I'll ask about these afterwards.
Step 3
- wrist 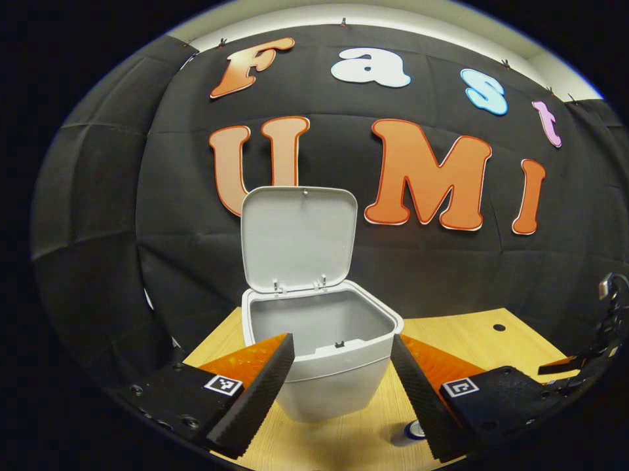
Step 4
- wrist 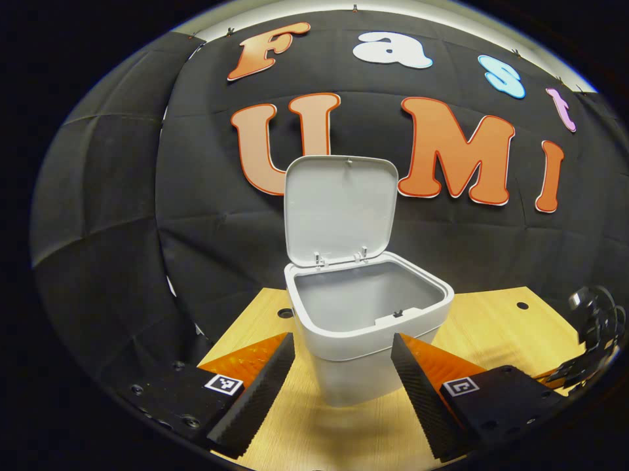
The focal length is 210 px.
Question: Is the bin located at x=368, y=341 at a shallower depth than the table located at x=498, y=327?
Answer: yes

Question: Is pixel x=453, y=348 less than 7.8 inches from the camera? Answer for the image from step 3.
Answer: no

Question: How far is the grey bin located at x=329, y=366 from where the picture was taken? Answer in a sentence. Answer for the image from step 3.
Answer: The grey bin located at x=329, y=366 sits 8.1 inches from the camera.

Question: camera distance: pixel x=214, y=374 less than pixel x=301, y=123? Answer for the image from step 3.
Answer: yes

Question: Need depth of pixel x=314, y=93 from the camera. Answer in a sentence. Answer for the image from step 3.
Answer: Pixel x=314, y=93 appears at a camera distance of 18.4 inches.

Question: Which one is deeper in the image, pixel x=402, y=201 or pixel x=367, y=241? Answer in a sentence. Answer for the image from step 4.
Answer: In terms of distance to the camera, between pixel x=367, y=241 and pixel x=402, y=201 the larger belongs to pixel x=402, y=201.

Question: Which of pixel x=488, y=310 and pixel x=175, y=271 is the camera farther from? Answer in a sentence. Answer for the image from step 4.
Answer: Of pixel x=488, y=310 and pixel x=175, y=271, the more remote from the camera is pixel x=175, y=271.

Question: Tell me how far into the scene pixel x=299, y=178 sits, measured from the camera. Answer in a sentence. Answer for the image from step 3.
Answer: The scene depth at pixel x=299, y=178 is 20.9 inches.

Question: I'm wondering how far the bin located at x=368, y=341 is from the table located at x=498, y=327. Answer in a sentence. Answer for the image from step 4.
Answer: Going straight from the table located at x=498, y=327 to the bin located at x=368, y=341 covers 23.7 inches.

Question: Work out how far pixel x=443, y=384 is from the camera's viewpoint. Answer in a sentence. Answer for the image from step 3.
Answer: The distance between the lens and pixel x=443, y=384 is 2.3 inches.

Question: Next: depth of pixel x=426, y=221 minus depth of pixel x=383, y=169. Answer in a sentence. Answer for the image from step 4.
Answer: The front-to-back separation from pixel x=383, y=169 back to pixel x=426, y=221 is 7.7 inches.

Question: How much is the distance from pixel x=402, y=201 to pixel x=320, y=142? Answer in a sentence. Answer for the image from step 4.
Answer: The distance from pixel x=402, y=201 to pixel x=320, y=142 is 11.1 inches.

